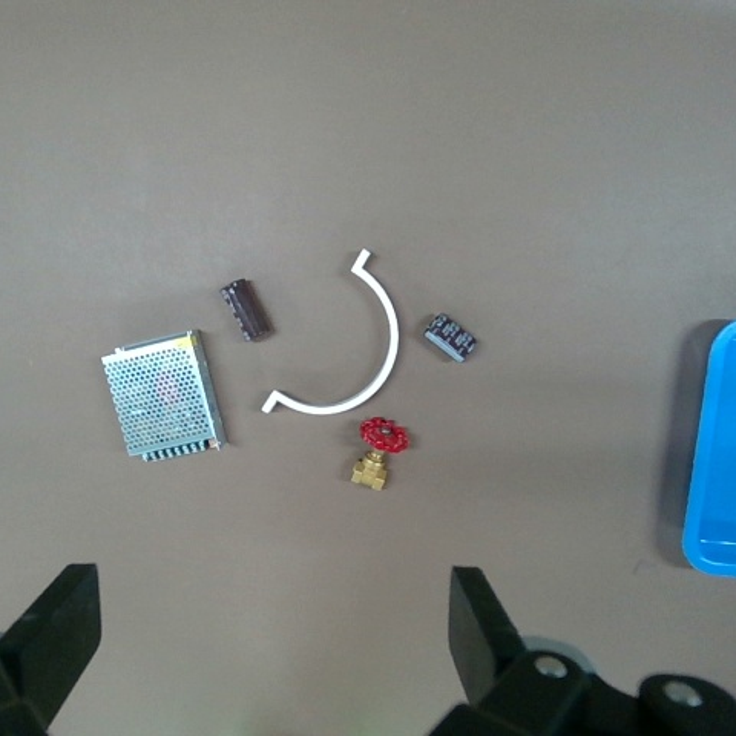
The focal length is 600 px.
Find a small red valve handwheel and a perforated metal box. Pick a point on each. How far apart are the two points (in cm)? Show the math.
Small red valve handwheel: pixel (390, 437), depth ≈ 61.4 cm
Perforated metal box: pixel (158, 376), depth ≈ 61.9 cm
Difference in the image plane ≈ 24.9 cm
Depth difference = 61.9 - 61.4 = 0.5 cm
Distance = √(difference in the image plane² + depth difference²) = √(24.9² + 0.5²) = 24.9 cm
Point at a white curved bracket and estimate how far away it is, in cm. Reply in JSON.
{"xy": [278, 397], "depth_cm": 62.7}
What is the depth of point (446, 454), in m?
0.639
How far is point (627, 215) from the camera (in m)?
0.593
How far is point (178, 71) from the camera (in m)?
0.612
